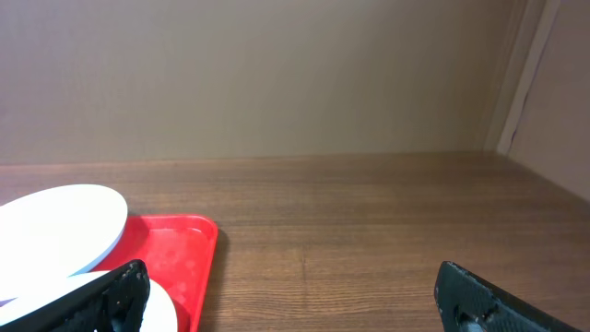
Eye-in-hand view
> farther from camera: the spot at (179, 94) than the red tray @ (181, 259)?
yes
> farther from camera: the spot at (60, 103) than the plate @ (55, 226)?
yes
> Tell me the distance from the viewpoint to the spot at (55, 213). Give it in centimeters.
approx. 40.4 centimeters
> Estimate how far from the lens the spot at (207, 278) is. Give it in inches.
approx. 12.2 inches
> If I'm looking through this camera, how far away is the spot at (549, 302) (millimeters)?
approx. 304 millimeters
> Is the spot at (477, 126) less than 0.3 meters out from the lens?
no
